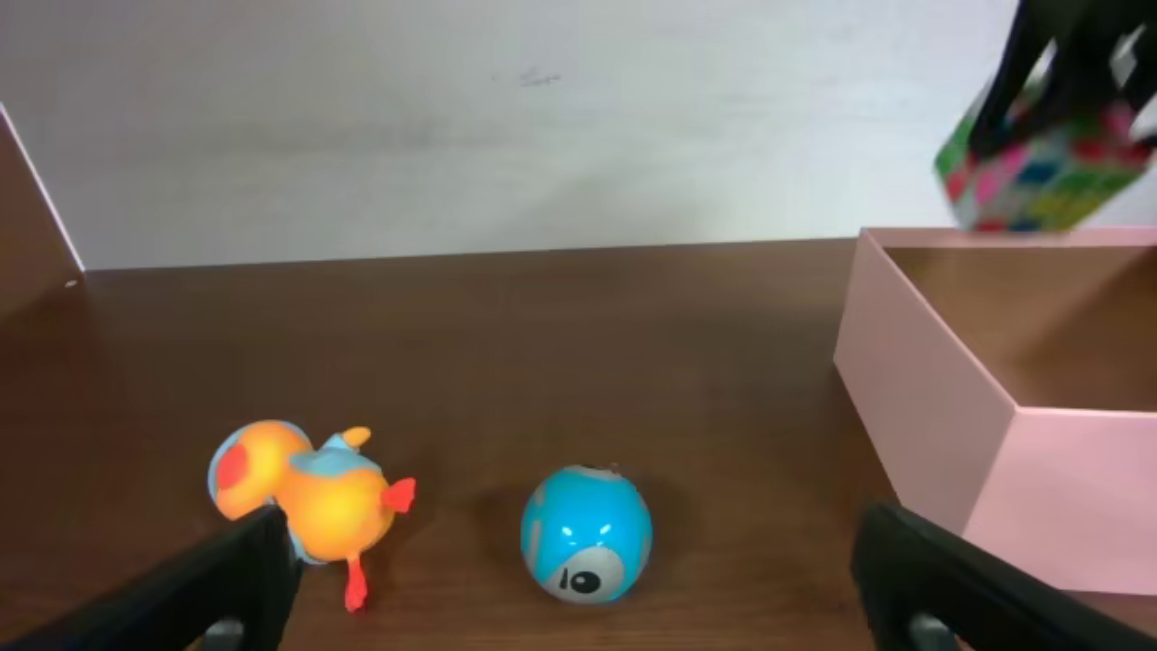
**Suppose the ball is pushed on its right side, camera view. Does it slide toward the orange toy?**
yes

**Starting your eye at the ball in the image and moving it to the orange toy, does your gaze move right or left?**
left

